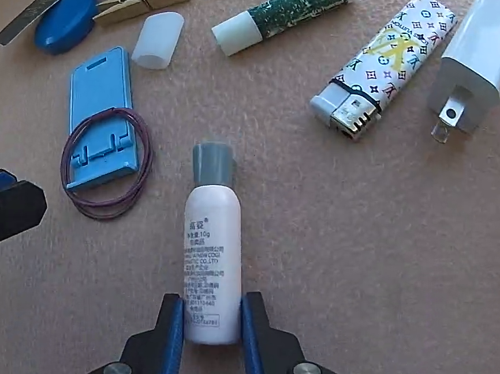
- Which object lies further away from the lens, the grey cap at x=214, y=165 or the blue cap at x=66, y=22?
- The blue cap, by depth.
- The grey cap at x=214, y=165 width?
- Around 15 millimetres, I'd say.
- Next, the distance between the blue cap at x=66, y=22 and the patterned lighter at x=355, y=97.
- My estimate is 177 millimetres.
